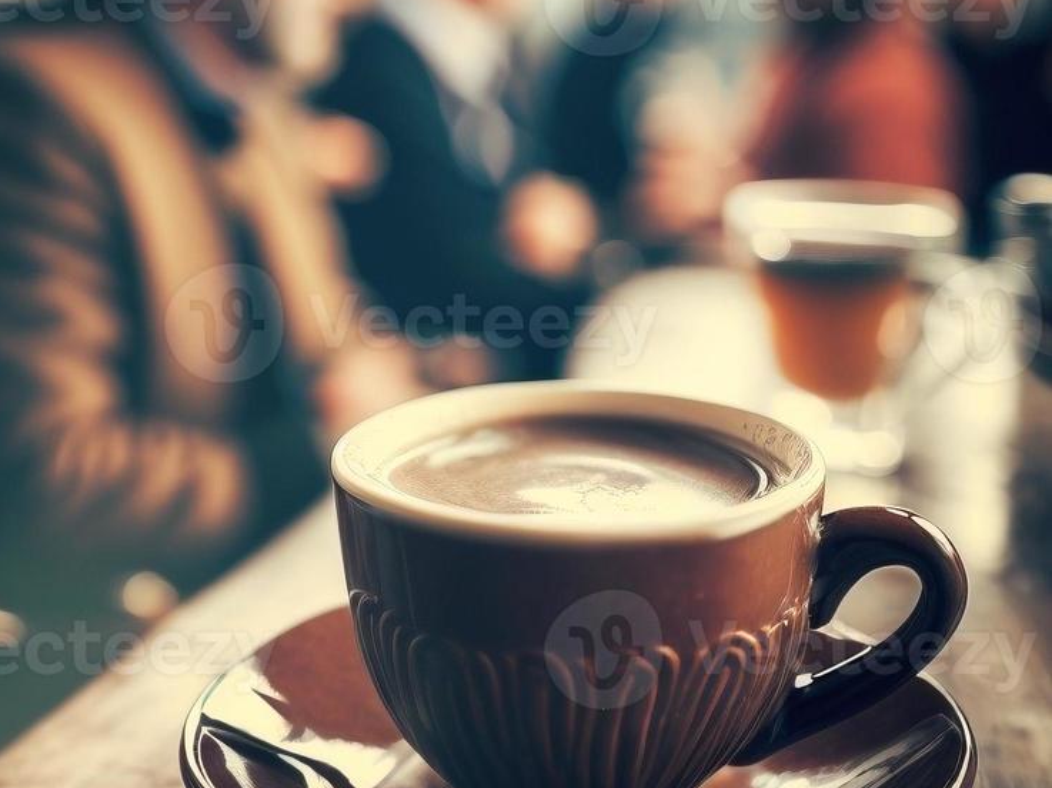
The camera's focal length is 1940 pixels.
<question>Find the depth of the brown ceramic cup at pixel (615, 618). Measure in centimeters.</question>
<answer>The depth is 38.2 centimeters.</answer>
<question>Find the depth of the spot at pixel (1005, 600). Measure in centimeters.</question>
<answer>The depth is 50.8 centimeters.</answer>
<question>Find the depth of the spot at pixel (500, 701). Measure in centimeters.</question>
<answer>The depth is 39.0 centimeters.</answer>
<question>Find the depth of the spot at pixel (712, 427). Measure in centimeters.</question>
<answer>The depth is 42.9 centimeters.</answer>
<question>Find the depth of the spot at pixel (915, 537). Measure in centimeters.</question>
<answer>The depth is 39.8 centimeters.</answer>
